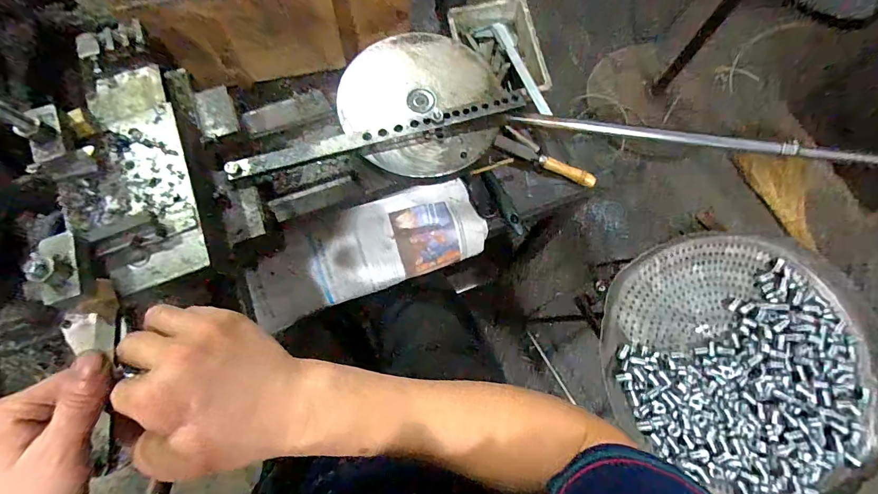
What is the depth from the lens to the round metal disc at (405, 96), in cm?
47.5
